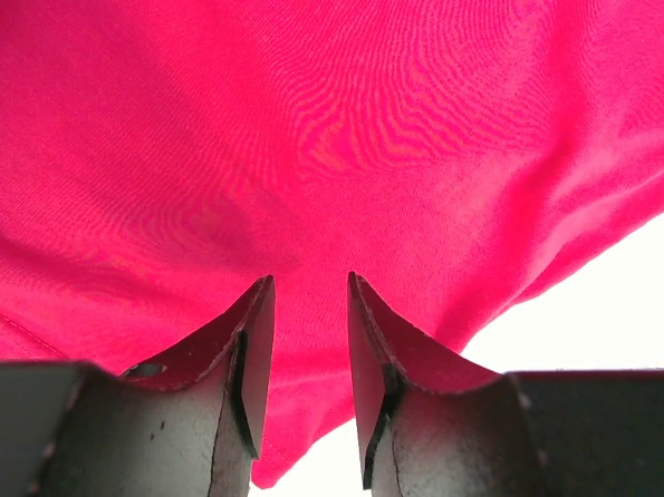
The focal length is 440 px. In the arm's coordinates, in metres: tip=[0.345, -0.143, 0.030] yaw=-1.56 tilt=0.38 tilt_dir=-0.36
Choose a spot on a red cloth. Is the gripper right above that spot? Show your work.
Red cloth: pixel (174, 129)
Where the gripper would land: (302, 259)
Offset right in the image ≈ -0.037 m
Offset up in the image ≈ 0.052 m
Image right, in the arm's axes = (cos(yaw), sin(yaw)) = (cos(-1.56), sin(-1.56)) = (0.011, -1.000)
Image up, in the arm's axes = (-sin(yaw), cos(yaw)) = (1.000, 0.011)
Move = offset right · image right + offset up · image up = -0.037 · (0.011, -1.000) + 0.052 · (1.000, 0.011) = (0.052, 0.038) m
Goal = tip + move = (0.345, -0.143) + (0.052, 0.038) = (0.397, -0.105) m
Distance to move = √(0.052² + 0.038²) = 0.064 m
Lined up (within 0.02 m)? 0.064 ≥ 0.02, so no
